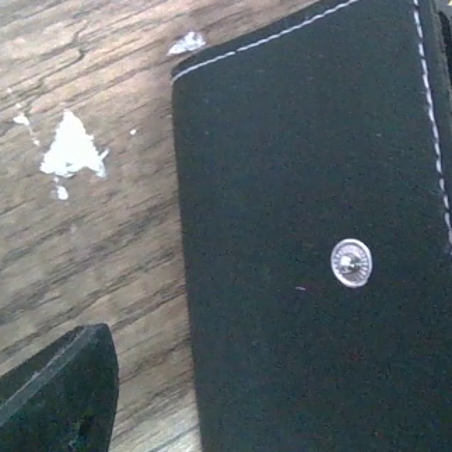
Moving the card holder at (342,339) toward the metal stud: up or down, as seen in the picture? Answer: Up.
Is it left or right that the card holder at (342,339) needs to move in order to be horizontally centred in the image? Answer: Left.
